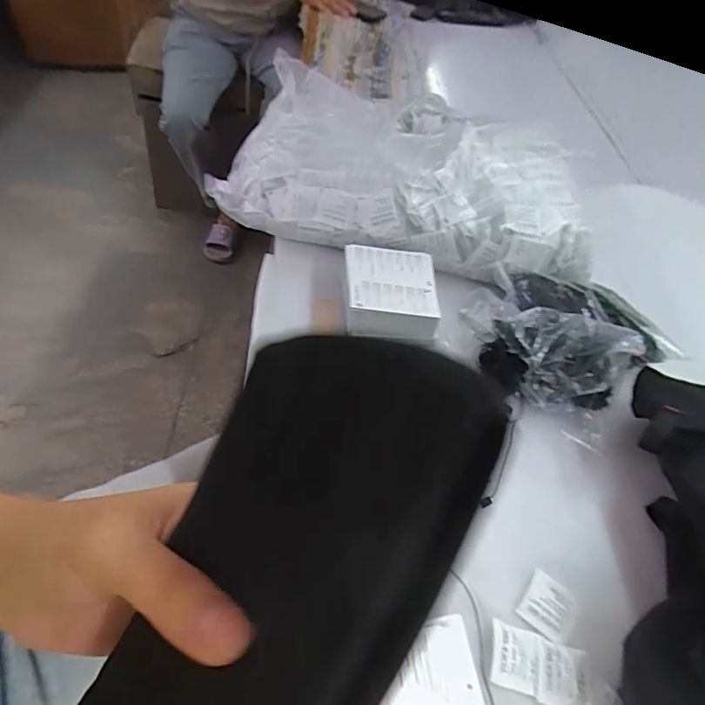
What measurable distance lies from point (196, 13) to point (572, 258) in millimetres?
1190

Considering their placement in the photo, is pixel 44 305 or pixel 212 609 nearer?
pixel 212 609

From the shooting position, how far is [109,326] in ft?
4.79

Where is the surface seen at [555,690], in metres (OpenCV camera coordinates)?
(0.137, 0.227, 0.342)

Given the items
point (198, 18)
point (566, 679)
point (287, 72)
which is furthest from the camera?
point (198, 18)

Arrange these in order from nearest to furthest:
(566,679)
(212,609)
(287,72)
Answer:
(212,609), (566,679), (287,72)

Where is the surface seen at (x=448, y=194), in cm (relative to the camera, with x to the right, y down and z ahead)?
(10.9, -17.8, 57.4)

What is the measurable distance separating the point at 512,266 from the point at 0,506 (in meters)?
0.52

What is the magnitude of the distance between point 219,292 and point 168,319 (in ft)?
0.65

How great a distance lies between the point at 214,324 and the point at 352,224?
1065 mm

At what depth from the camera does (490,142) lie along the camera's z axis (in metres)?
0.66

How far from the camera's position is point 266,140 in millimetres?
633

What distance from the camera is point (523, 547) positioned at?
406 millimetres

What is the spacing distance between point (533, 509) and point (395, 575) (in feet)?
1.14

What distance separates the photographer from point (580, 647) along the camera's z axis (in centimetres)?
36.4

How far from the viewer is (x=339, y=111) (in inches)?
26.47

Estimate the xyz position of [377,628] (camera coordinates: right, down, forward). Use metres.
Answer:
(0.006, 0.065, 0.120)

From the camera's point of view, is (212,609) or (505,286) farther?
(505,286)

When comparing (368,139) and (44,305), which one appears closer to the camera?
(368,139)

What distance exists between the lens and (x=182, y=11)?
136.2 cm

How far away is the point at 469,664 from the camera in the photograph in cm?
34.4

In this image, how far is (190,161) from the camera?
160.6 cm

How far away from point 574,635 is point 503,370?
22.1cm
